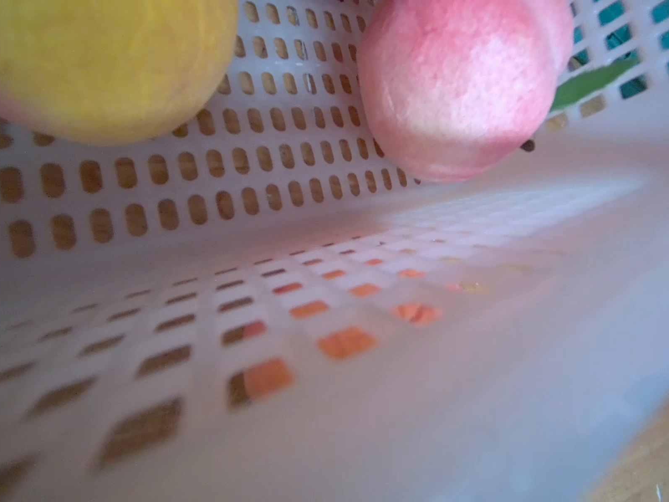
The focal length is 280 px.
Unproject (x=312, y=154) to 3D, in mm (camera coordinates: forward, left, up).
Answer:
(127, 10, 41)

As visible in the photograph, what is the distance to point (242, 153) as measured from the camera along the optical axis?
0.117 m

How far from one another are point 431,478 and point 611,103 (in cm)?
16.3

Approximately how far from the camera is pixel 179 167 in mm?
108

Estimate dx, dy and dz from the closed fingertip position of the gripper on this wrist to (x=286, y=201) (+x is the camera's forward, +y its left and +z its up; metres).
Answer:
(0.024, 0.027, 0.068)

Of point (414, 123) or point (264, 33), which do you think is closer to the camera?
point (414, 123)

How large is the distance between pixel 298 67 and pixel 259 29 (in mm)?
21

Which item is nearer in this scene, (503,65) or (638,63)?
(503,65)

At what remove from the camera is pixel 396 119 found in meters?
0.097

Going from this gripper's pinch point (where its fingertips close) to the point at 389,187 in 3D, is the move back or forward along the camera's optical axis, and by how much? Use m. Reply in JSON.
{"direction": "forward", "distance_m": 0.043}

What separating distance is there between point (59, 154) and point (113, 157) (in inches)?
0.55

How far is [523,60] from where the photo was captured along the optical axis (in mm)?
79

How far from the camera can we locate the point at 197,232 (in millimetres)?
107

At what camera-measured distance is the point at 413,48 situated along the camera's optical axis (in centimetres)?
8.3

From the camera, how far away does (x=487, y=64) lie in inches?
3.10

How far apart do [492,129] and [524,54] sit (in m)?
0.020

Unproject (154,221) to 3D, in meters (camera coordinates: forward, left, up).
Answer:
(0.103, 0.063, 0.010)

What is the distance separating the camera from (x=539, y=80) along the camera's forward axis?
8.2 cm

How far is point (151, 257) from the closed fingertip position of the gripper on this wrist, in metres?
0.083

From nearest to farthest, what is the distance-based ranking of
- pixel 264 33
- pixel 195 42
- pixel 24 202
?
1. pixel 195 42
2. pixel 24 202
3. pixel 264 33

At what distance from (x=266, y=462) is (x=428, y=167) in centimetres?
10.2

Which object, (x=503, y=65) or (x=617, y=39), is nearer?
(x=503, y=65)

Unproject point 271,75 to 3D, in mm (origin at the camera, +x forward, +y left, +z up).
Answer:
(123, 27, 72)

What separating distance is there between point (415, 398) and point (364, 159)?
0.119m

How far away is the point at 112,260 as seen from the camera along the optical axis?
9.7 cm

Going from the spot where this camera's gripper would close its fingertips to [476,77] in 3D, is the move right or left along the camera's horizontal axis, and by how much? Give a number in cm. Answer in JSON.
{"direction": "right", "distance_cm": 3.6}

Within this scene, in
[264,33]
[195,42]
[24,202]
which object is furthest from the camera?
[264,33]
